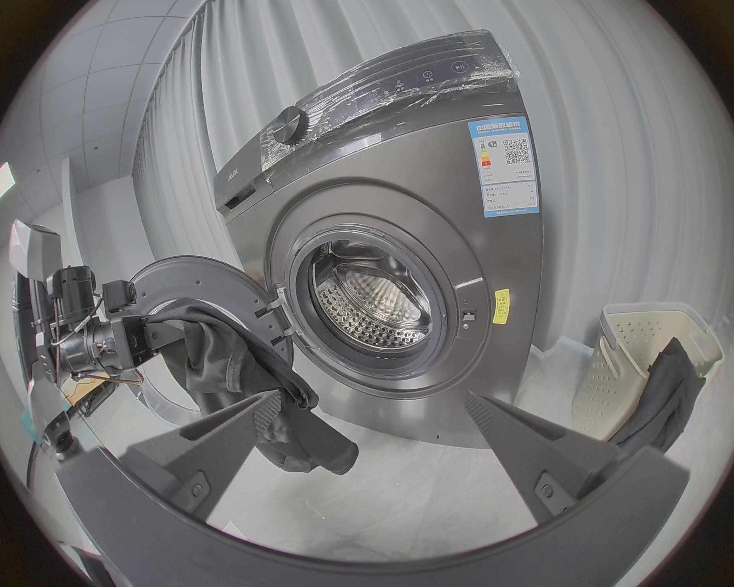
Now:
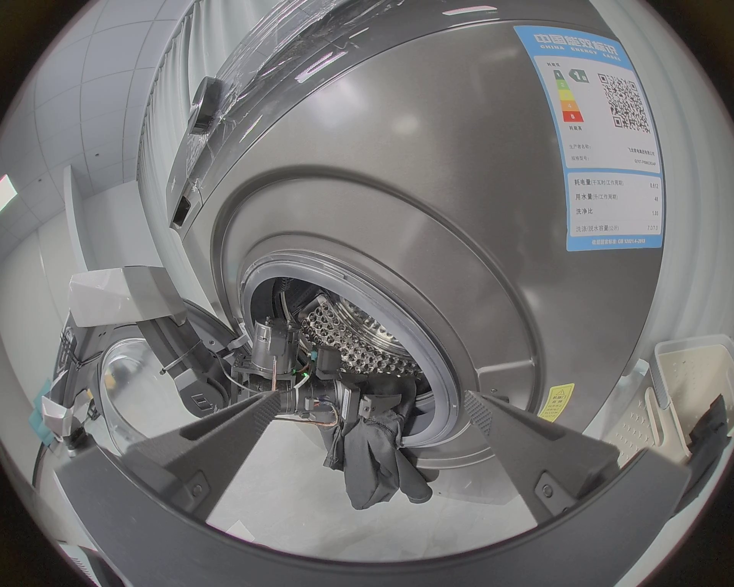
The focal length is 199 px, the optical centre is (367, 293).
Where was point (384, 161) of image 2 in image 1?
[409, 182]
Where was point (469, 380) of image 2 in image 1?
[450, 295]
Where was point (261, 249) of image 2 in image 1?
[322, 224]
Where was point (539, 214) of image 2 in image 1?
[472, 204]
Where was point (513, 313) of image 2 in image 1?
[467, 249]
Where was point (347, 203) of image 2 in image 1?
[388, 199]
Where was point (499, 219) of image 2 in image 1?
[456, 206]
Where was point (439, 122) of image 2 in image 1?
[433, 168]
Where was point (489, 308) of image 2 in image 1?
[456, 248]
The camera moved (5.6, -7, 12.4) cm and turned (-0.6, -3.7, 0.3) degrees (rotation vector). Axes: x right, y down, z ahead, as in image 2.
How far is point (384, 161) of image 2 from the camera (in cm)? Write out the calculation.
Same point in image 1: (409, 182)
Lens distortion: too large to triangulate
Depth by eye ≈ 9.1 cm
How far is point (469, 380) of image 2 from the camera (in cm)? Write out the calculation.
Same point in image 1: (450, 295)
Lens distortion: too large to triangulate
Depth by eye ≈ 14.5 cm
